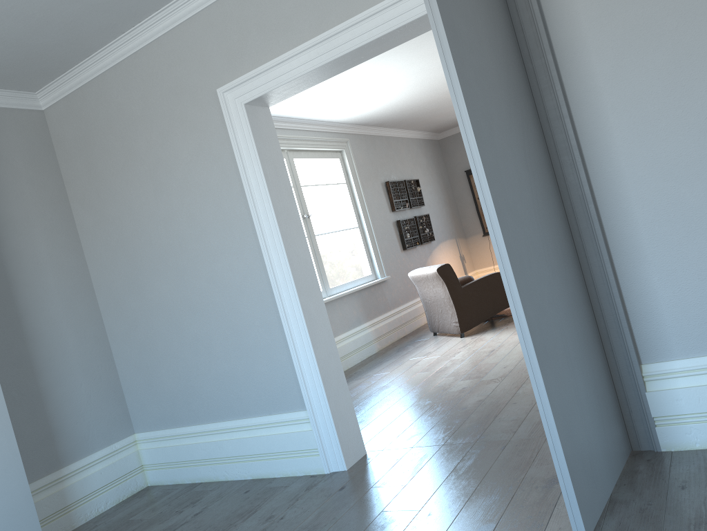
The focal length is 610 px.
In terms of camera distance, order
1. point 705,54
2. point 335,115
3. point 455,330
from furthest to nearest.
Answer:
point 335,115 > point 455,330 > point 705,54

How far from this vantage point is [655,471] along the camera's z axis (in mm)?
2348

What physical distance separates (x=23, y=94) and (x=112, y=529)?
2.78 m

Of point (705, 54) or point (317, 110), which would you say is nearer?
point (705, 54)

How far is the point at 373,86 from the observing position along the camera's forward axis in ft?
20.6

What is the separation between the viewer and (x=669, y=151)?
93.3 inches

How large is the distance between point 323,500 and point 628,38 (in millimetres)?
2452

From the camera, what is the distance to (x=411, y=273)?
696cm

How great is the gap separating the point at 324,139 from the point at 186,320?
388 cm

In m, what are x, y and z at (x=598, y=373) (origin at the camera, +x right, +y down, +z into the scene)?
(0.99, 0.45, 2.47)

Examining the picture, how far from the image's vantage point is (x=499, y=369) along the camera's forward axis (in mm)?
4607

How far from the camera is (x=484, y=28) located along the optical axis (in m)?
2.30

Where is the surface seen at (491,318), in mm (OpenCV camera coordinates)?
(1604, 661, 7128)

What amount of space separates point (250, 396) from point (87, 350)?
1244 mm

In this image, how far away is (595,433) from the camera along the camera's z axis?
2.28 meters

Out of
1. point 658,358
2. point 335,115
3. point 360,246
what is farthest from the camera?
point 360,246

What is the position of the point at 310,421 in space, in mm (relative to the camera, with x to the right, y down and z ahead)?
(-238, 880, 3375)

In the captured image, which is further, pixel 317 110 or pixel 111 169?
pixel 317 110

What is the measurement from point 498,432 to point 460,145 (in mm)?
7580

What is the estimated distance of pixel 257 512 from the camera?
309cm

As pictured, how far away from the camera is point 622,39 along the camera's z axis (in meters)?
2.39

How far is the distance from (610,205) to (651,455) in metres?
1.03

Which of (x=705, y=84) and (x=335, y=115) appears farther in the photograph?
(x=335, y=115)
